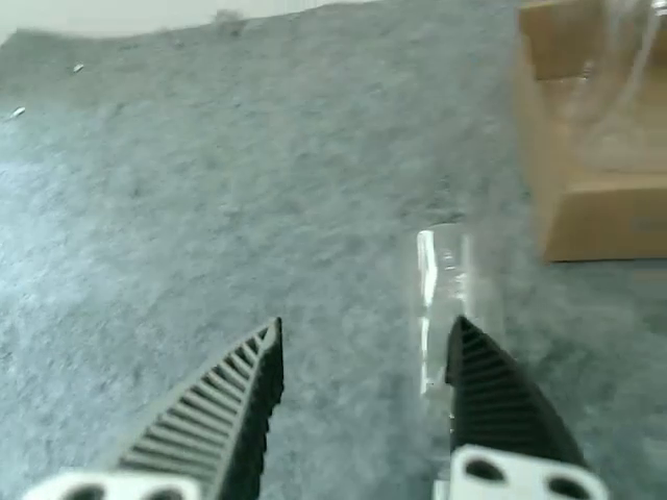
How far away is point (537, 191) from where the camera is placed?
8.58 inches

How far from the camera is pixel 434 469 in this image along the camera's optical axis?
179 millimetres

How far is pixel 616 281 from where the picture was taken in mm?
200

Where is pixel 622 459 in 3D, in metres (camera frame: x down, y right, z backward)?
(0.073, 0.105, -0.169)

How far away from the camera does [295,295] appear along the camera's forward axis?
9.07 inches

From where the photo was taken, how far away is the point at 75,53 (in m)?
0.391

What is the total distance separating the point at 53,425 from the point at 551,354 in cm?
22.8

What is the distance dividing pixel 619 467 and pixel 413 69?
0.774 ft

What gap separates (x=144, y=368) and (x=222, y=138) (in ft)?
0.493

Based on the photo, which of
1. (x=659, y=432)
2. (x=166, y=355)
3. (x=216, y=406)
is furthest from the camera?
(x=166, y=355)

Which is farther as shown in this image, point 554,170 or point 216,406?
point 554,170

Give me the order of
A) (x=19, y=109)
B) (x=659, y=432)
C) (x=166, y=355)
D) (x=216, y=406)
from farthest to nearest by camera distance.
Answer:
1. (x=19, y=109)
2. (x=166, y=355)
3. (x=659, y=432)
4. (x=216, y=406)

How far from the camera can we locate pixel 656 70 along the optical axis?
25.1 centimetres

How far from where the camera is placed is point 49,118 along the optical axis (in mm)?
353

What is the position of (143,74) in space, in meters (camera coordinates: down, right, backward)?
(-0.139, -0.143, -0.355)

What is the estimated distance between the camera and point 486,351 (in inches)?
4.40

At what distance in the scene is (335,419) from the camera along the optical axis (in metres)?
0.197

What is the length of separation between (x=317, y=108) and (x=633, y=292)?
0.652 feet

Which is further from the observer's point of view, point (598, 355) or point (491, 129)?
point (491, 129)

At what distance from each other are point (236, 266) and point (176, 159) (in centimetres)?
9.7

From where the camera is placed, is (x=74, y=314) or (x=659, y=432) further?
(x=74, y=314)

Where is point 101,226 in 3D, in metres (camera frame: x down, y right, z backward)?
(-0.019, -0.139, -0.283)

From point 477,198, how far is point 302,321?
107 millimetres
